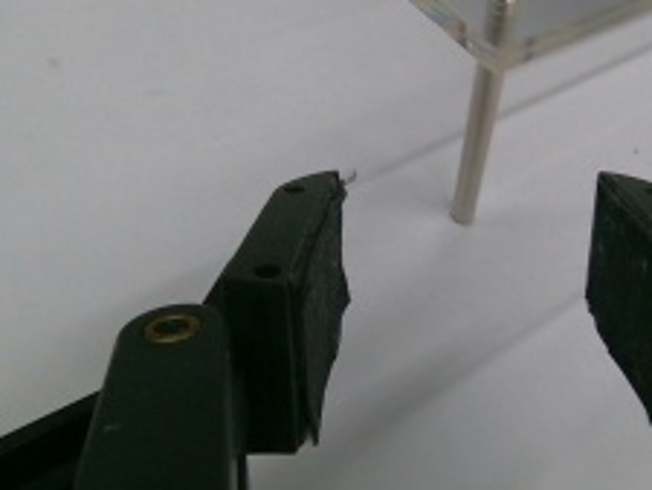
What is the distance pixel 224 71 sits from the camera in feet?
0.581

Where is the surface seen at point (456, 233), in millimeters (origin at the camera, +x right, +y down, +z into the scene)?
(34, -3, 158)

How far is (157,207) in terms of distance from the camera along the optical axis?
0.513 feet

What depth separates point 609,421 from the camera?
137 mm

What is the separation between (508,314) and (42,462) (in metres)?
0.106

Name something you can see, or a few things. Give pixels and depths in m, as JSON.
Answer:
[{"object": "corner leg", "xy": [476, 137], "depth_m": 0.150}]

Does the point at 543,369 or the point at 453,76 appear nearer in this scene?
the point at 543,369

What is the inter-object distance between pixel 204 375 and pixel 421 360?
8.4 centimetres

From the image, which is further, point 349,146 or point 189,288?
point 349,146

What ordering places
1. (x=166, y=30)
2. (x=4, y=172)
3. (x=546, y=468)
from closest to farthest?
(x=546, y=468) → (x=4, y=172) → (x=166, y=30)

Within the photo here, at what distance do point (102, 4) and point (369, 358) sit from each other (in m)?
0.126

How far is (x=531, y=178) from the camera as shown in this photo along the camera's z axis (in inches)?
6.58

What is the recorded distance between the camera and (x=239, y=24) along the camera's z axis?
18.6 centimetres

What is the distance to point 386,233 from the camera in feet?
0.513

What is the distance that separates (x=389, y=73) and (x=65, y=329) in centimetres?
10.6

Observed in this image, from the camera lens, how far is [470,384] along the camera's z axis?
0.458ft

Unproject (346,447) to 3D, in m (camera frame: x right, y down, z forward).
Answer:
(0.005, 0.042, 0.132)

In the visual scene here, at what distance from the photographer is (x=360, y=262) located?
0.152 m
